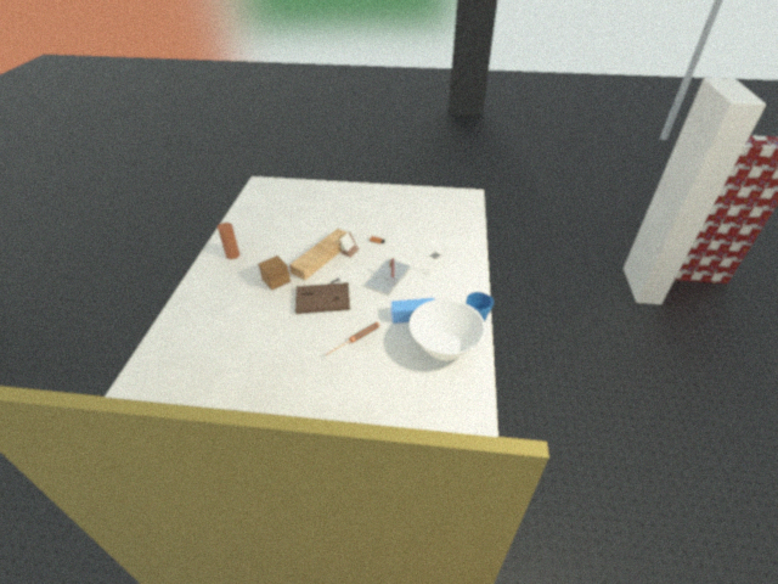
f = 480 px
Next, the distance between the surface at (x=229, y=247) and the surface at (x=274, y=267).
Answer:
About 6.3 inches
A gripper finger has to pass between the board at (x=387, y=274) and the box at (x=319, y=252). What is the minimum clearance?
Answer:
About 4.8 inches
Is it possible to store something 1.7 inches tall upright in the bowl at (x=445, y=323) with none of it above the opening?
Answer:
Yes
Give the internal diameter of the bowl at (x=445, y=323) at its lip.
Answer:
About 5.7 inches
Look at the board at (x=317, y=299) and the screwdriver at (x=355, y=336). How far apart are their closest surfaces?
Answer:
About 2.8 inches
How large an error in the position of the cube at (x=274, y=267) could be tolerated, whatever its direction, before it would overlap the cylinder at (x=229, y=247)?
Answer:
About 4.5 inches
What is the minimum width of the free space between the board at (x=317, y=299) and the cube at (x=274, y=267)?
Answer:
About 1.3 inches
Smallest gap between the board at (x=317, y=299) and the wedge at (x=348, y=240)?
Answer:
About 4.2 inches
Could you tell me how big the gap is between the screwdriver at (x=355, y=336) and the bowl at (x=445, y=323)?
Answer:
About 3.4 inches
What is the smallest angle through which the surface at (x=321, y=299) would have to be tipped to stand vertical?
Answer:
About 90 deg
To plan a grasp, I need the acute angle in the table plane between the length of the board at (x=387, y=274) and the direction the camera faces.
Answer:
About 29 deg
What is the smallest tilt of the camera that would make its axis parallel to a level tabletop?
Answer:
About 42 deg
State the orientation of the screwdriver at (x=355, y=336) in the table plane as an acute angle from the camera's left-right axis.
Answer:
About 39 deg
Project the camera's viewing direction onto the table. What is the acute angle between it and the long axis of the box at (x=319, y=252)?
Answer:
About 34 deg
